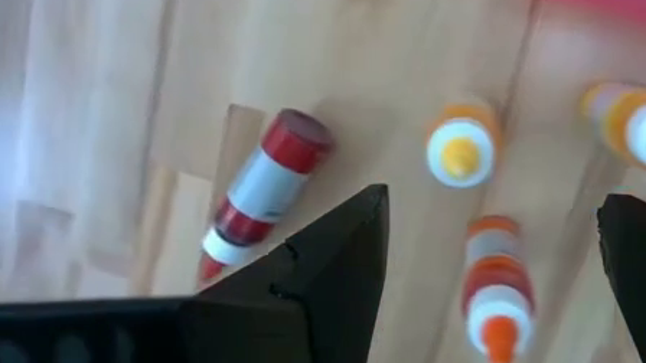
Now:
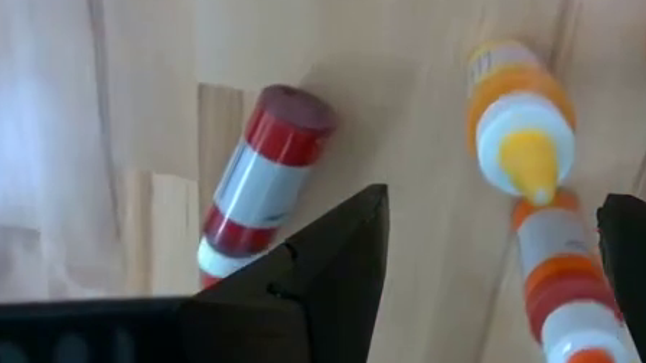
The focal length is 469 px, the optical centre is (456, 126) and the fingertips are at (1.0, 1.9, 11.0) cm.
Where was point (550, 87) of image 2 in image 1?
[498, 130]
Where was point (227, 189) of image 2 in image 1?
[239, 186]
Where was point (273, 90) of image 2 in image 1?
[288, 112]
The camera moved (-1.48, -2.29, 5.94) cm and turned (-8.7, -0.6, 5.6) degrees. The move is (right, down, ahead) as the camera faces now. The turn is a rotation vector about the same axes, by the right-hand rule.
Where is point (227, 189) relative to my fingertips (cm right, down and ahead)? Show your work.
Same point in image 1: (239, 186)
Lens distortion: small
Corrected for the turn = (239, 186) rotated by (8.7, 0.6, -5.6) degrees = (251, 135)
Shift in y = 135 - 189 = -54 px
Pixels from centre = 135 - 126 = 9 px
Depth = (focal length * move down - pixels from centre * move ahead) / shift = (469 * (-2.29) - 9 * 5.94) / (-54) = (-1074.01 - 53.46) / (-54) = -1127.47 / (-54) = 20.9 cm
Right of the camera = (x - centre x) * depth / focal length = (227 - 456) * 20.9 / 469 = -10.2 cm
Down from the camera = (y - centre y) * depth / focal length = (189 - 126) * 20.9 / 469 = 2.8 cm
From the fingertips = (right, down, depth) - fingertips = (-10.2, 2.8, 20.9) - (1.0, 1.9, 11.0) = (-11.2, 0.9, 9.9) cm
If I closed now, would that point be between the fingertips? no
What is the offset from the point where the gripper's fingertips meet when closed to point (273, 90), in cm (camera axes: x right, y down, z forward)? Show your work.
Same point in image 1: (288, 112)
Lens distortion: small
Corrected for the turn = (288, 112) rotated by (8.7, 0.6, -5.6) degrees = (287, 57)
Shift in y = 57 - 90 = -33 px
Pixels from centre = 57 - 126 = -69 px
Depth = (focal length * move down - pixels from centre * move ahead) / shift = (469 * (-2.29) - (-69) * 5.94) / (-33) = (-1074.01 - (-409.86)) / (-33) = -664.15 / (-33) = 20.1 cm
Right of the camera = (x - centre x) * depth / focal length = (273 - 456) * 20.1 / 469 = -7.8 cm
Down from the camera = (y - centre y) * depth / focal length = (90 - 126) * 20.1 / 469 = -1.5 cm
From the fingertips = (right, down, depth) - fingertips = (-7.8, -1.5, 20.1) - (1.0, 1.9, 11.0) = (-8.8, -3.4, 9.1) cm
If I closed now, would that point be between the fingertips? no
